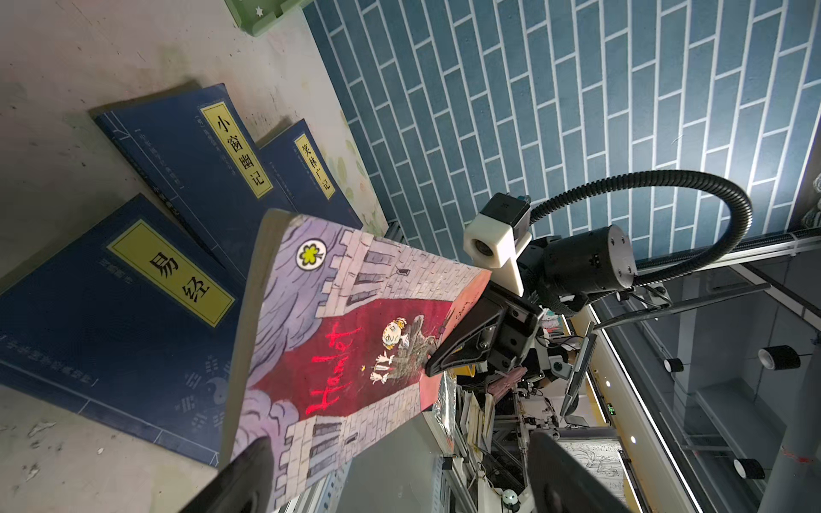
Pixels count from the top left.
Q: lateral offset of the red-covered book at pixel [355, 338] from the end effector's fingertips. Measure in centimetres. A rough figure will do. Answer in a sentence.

To line the gripper up with the red-covered book at pixel [355, 338], it needs to move 2 centimetres to the left.

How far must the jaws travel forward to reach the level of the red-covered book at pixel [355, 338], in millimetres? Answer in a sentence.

Moving straight along its axis, the tool tip reaches the level of the red-covered book at pixel [355, 338] after 60 millimetres.

